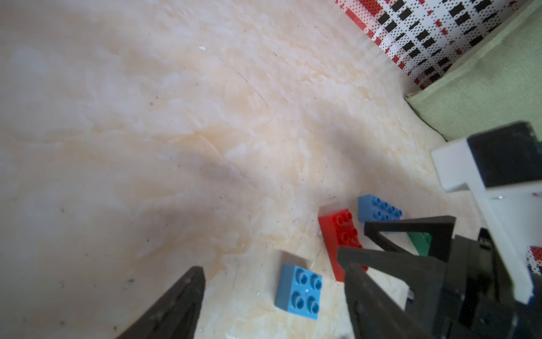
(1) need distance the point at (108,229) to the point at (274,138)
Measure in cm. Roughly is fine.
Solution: Roughly 16 centimeters
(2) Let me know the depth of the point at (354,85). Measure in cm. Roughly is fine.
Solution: Roughly 35 centimeters
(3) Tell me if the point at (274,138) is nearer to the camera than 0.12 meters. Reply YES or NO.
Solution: NO
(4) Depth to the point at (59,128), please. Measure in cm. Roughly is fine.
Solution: Roughly 12 centimeters
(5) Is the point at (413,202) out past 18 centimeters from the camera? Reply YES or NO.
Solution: YES
